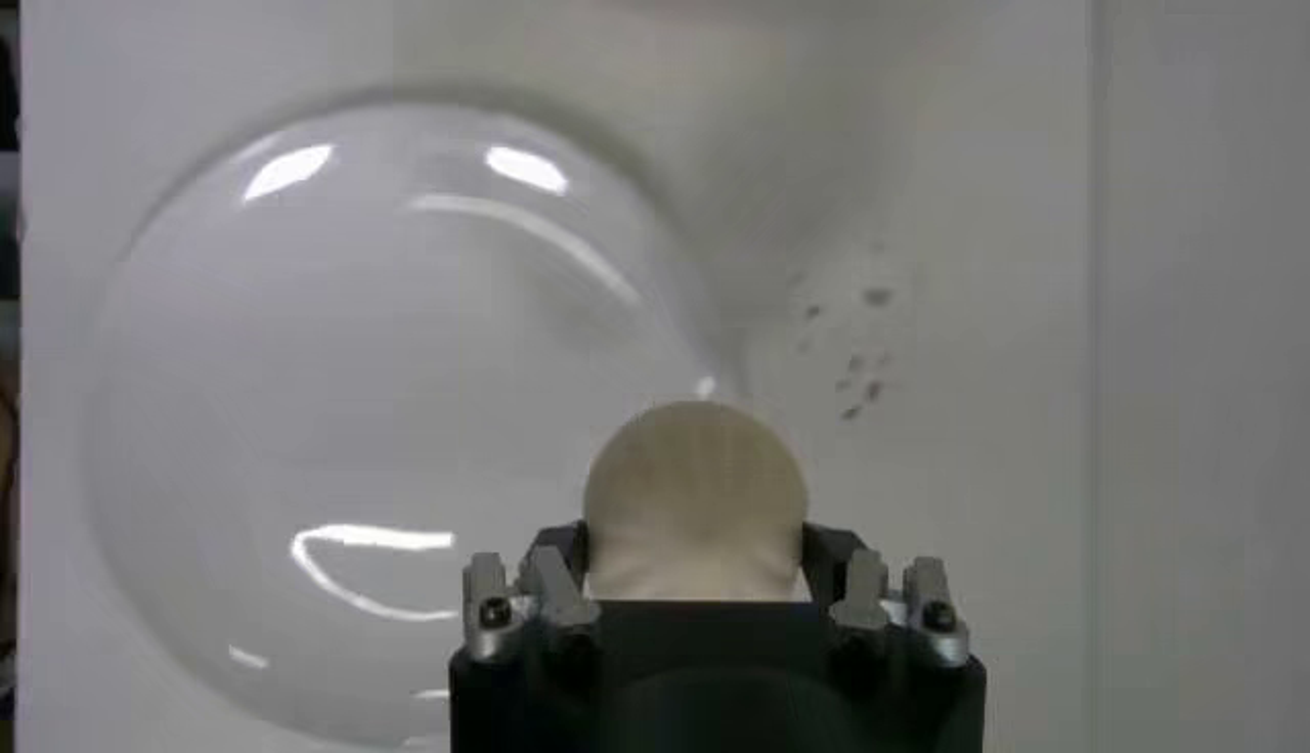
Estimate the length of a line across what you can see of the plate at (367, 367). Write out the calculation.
Real size ≈ 31.7 cm
Edges: (173, 646), (559, 137)
Apparent size = √((559 − 173)² + (646 − 137)²) = 639 px
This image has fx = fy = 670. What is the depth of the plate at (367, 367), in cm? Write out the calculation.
Depth = focal length × real size ÷ apparent size = 670 × 31.7 ÷ 639 = 33.2 cm
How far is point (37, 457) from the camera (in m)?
0.328
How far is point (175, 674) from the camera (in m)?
0.340
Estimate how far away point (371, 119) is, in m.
0.331
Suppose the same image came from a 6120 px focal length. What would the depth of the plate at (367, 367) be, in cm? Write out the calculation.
Depth = focal length × real size ÷ apparent size = 6120 × 31.7 ÷ 639 = 303.6 cm
